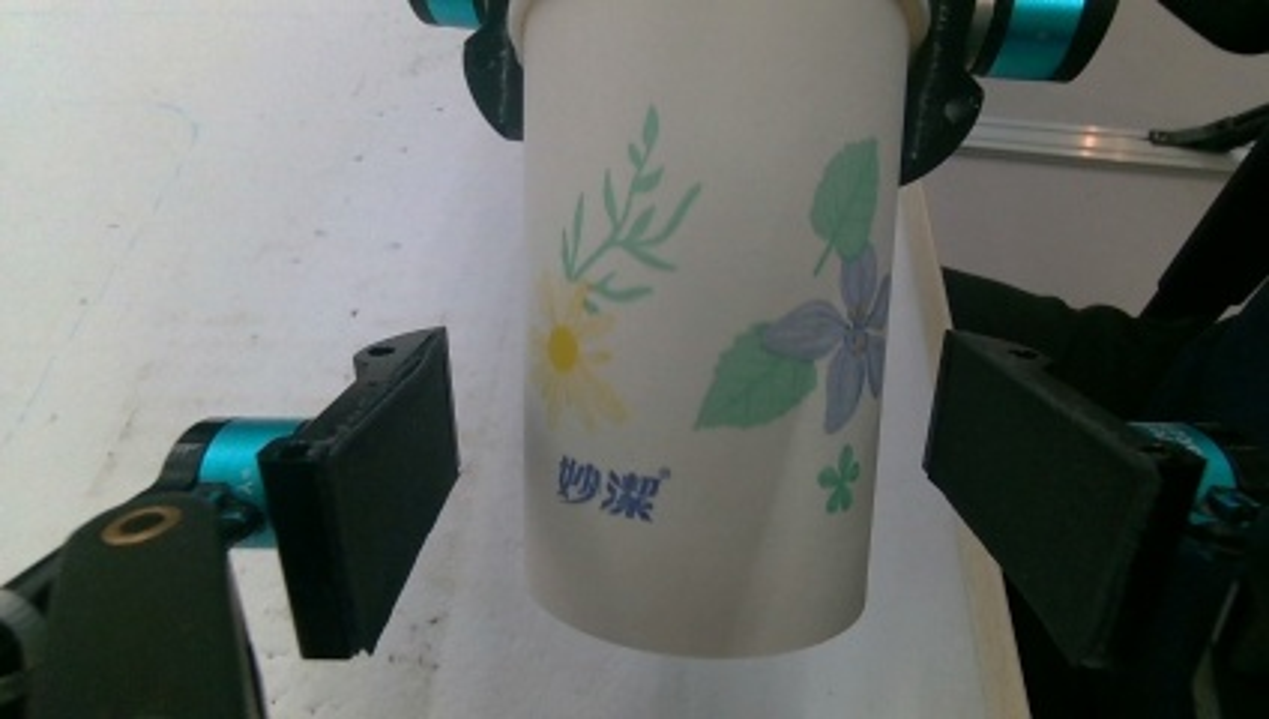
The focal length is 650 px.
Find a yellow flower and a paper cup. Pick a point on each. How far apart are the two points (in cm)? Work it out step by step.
Yellow flower: pixel (576, 390), depth ≈ 8.4 cm
Paper cup: pixel (716, 109), depth ≈ 7.5 cm
Gap across the image ≈ 3.7 cm
Depth gap = 8.4 - 7.5 = 0.9 cm
Total distance = √(gap across the image² + depth gap²) = √(3.7² + 0.9²) = 3.8 cm
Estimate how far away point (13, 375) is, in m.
0.225
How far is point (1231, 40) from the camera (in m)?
0.264
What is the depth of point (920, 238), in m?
0.239
